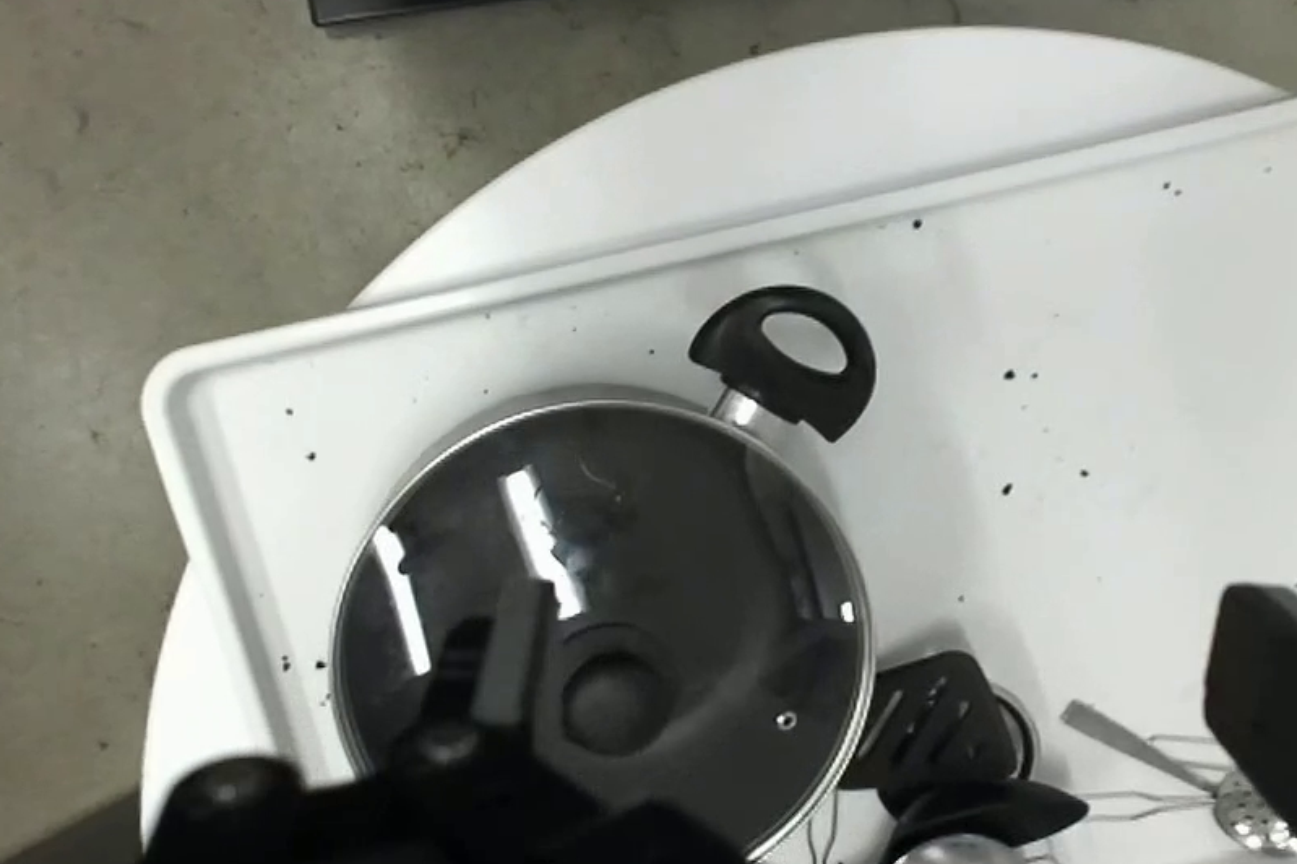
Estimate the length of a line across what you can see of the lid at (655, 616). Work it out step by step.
Real size ≈ 25.2 cm
Opposite edges: (363, 550), (868, 665)
Size in pixels = sqrt((868 - 363)^2 + (665 - 550)^2) = 518 px
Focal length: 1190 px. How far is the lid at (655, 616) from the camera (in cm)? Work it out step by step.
Depth = focal length * real size / size in pixels = 1190 * 25.2 / 518 = 57.9 cm
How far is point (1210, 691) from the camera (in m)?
0.16
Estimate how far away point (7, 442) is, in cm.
142.7
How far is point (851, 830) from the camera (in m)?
0.70
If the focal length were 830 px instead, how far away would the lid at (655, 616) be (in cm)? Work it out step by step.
Depth = focal length * real size / size in pixels = 830 * 25.2 / 518 = 40.4 cm
